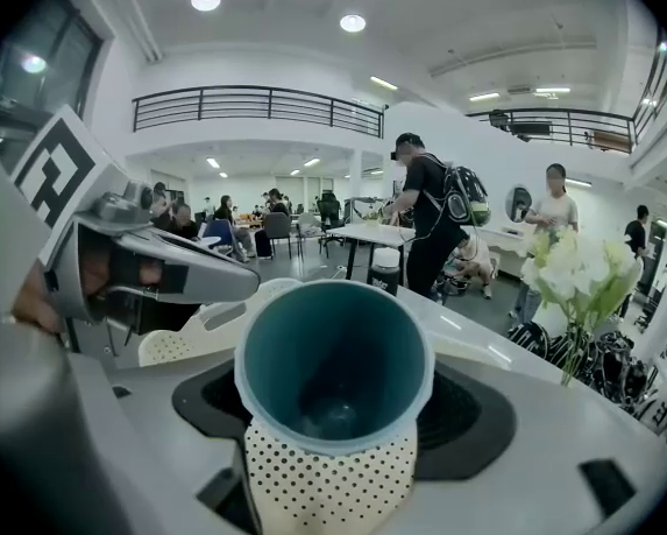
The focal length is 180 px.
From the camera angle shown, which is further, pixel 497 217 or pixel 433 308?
pixel 497 217

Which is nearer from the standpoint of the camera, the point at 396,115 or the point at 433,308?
the point at 433,308

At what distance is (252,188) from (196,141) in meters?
2.146

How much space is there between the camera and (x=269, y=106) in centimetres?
294.0

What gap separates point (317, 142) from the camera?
3.557 meters

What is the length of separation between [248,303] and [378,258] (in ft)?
1.067

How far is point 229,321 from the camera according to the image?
0.818ft

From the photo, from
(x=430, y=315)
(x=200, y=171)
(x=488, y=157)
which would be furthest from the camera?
(x=200, y=171)

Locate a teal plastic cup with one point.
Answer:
[334,366]

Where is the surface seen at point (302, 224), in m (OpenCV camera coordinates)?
(-0.527, -0.717, 2.863)

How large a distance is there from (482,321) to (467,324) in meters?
1.606

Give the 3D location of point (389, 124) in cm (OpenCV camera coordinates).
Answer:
(137.1, -358.8, 353.5)

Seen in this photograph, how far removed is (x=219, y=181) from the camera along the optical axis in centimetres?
439.4

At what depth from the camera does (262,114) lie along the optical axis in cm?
298.6

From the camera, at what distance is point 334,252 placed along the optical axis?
3.331 metres

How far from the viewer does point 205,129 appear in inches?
104.79

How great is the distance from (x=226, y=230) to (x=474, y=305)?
10.078ft

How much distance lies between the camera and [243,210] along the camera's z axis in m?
4.841
